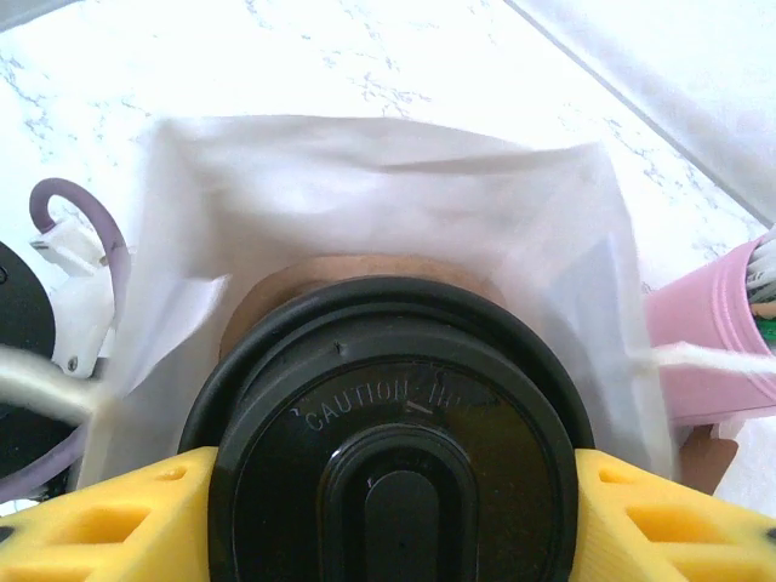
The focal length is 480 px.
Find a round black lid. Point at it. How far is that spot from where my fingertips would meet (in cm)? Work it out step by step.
Where the fingertips would meet: pixel (390, 476), depth ≈ 9.3 cm
Round black lid: pixel (395, 474), depth ≈ 8.4 cm
Ahead = object depth − fingertip depth = 8.4 − 9.3 = -0.9 cm
Right of the fingertips ≈ 0.1 cm
Down from the fingertips ≈ -0.4 cm
Distance = √(ahead² + right² + down²) = √((-0.9)² + 0.1² + (-0.4)²) = 1.0 cm
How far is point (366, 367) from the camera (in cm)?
8.4
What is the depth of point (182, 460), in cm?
8.5
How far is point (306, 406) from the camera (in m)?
0.08
